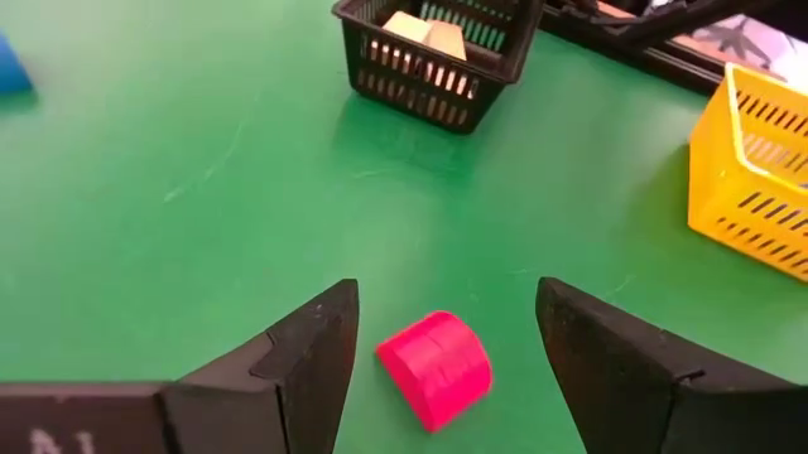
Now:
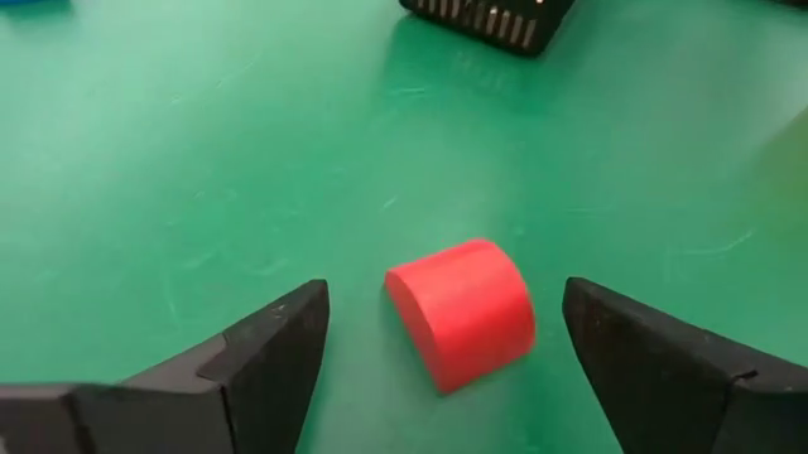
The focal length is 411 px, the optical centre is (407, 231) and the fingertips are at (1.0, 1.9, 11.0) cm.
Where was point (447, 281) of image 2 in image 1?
[426, 347]
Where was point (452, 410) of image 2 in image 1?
[437, 444]
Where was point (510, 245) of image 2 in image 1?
[464, 313]
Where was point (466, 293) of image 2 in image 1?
[441, 354]
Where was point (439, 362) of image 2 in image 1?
[426, 408]
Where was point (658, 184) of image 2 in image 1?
[562, 244]
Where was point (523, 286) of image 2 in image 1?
[481, 347]
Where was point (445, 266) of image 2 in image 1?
[423, 335]
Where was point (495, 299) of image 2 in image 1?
[462, 358]
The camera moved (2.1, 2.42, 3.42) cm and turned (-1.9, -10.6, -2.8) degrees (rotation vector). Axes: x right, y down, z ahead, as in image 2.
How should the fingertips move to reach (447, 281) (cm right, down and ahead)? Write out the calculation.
In image 1: (426, 347)
Lens distortion: small
With the camera's turn undone = (426, 347) rotated by (1.9, 10.6, 2.8) degrees = (498, 338)
Disparity in y = 338 - 281 = 57 px
Pixels from centre = 338 - 231 = 107 px
Depth = (focal length * move down - pixels from centre * move ahead) / disparity = (411 * 2.42 - 107 * 3.42) / 57 = (994.62 - 365.94) / 57 = 628.68 / 57 = 11.0 cm
Right of the camera = (x - centre x) * depth / focal length = (447 - 407) * 11.0 / 411 = 1.1 cm
Down from the camera = (y - centre y) * depth / focal length = (281 - 231) * 11.0 / 411 = 1.3 cm
Offset = (right, down, depth) - fingertips = (1.1, 1.3, 11.0) - (1.0, 1.9, 11.0) = (0.1, -0.6, 0.0) cm
Would closing now pinch that exact spot? yes
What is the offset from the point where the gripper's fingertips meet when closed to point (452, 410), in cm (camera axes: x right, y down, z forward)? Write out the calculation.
In image 1: (437, 444)
Lens distortion: small
With the camera's turn undone = (437, 444) rotated by (1.9, 10.6, 2.8) degrees = (504, 436)
Disparity in x = 504 - 452 = 52 px
Pixels from centre = 504 - 407 = 97 px
Depth = (focal length * move right - pixels from centre * move ahead) / disparity = (411 * 2.1 - 97 * 3.42) / 52 = (863.1 - 331.74) / 52 = 531.36 / 52 = 10.2 cm
Right of the camera = (x - centre x) * depth / focal length = (452 - 407) * 10.2 / 411 = 1.1 cm
Down from the camera = (y - centre y) * depth / focal length = (410 - 231) * 10.2 / 411 = 4.4 cm
Offset = (right, down, depth) - fingertips = (1.1, 4.4, 10.2) - (1.0, 1.9, 11.0) = (0.1, 2.5, -0.8) cm
Would closing now pinch that exact spot? no
